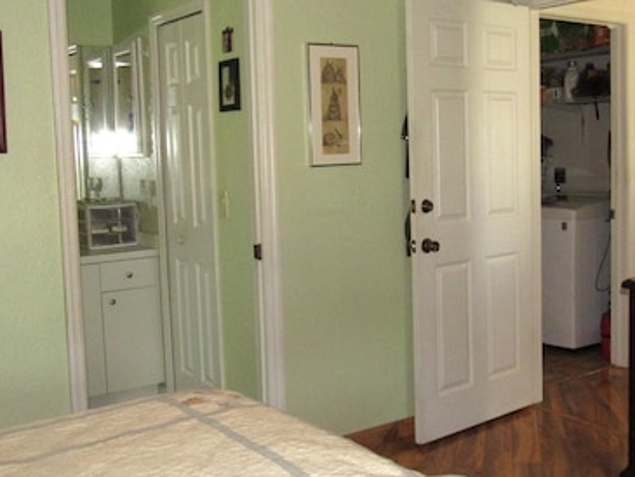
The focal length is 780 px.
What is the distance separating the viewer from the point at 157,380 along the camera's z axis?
4.65 m

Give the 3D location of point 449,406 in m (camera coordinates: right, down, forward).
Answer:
(0.64, 0.81, 3.76)

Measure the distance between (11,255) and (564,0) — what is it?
278 cm

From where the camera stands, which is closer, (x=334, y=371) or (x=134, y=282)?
(x=334, y=371)

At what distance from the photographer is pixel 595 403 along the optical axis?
415 centimetres

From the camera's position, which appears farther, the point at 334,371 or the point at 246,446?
the point at 334,371

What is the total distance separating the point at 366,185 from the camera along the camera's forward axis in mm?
3673

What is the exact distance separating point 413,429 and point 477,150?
1.40m

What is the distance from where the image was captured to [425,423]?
3.66 m

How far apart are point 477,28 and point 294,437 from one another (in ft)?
8.44

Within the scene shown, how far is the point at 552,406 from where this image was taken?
13.6ft

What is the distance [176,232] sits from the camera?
14.6 ft

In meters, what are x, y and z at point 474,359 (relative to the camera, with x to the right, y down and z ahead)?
(0.78, 0.60, 3.84)

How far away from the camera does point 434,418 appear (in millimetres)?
3693

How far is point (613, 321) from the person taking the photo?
188 inches

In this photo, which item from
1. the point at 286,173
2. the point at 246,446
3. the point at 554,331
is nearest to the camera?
the point at 246,446

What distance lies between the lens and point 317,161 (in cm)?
352

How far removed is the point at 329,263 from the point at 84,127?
2164 millimetres

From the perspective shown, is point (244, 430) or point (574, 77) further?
point (574, 77)

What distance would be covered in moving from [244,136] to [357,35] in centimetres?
70

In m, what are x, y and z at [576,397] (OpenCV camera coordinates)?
(1.44, 0.89, 4.26)

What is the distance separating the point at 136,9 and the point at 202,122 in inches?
43.6

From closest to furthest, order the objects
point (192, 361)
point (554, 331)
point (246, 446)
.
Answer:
point (246, 446), point (192, 361), point (554, 331)
